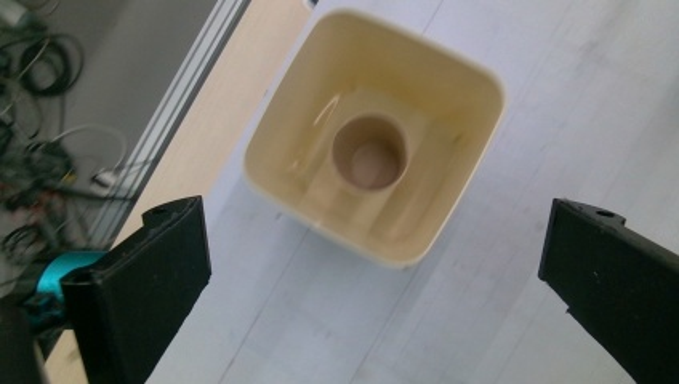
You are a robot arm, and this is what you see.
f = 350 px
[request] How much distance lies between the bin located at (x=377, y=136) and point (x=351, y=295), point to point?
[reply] A string stretched from the bin located at (x=377, y=136) to point (x=351, y=295) would measure 6.9 in.
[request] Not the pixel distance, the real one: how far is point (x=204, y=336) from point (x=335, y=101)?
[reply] As the crow flies, point (x=204, y=336) to point (x=335, y=101) is 12.3 in.
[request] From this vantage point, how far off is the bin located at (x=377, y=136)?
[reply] In camera coordinates, the bin located at (x=377, y=136) has a depth of 14.5 in.
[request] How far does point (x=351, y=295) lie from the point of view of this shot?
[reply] Along the camera's viewing axis, point (x=351, y=295) is 15.1 in out.
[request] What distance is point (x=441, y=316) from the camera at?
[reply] From where the picture was taken, point (x=441, y=316) is about 14.4 in away.
